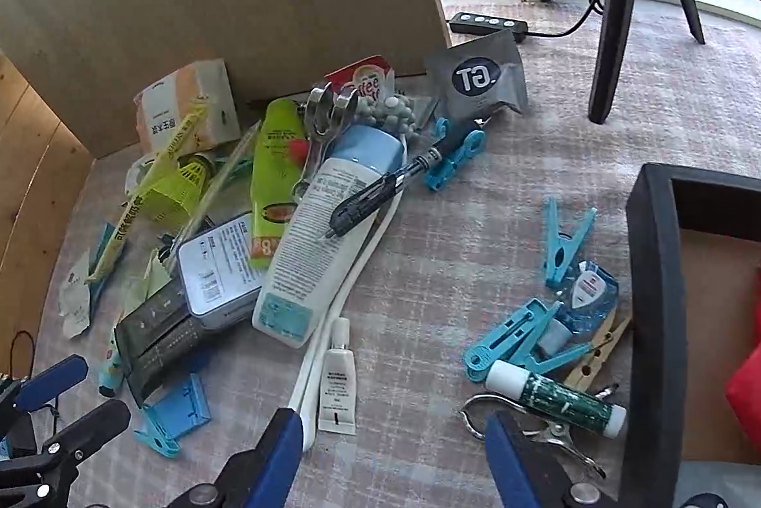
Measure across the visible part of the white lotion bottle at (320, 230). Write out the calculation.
Actual size ≈ 4.5 cm
Endpoints: (292, 216), (359, 250)
Apparent size = √((359 − 292)² + (250 − 216)²) = 75 px
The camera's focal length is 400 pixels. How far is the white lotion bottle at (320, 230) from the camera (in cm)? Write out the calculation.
Distance from the camera = focal length × actual size / apparent size = 400 × 4.5 / 75 = 24.0 cm
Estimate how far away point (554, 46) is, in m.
0.251
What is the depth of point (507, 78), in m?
0.236
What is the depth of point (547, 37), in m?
0.255
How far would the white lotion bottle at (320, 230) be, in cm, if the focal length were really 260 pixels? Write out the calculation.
Distance from the camera = focal length × actual size / apparent size = 260 × 4.5 / 75 = 15.6 cm
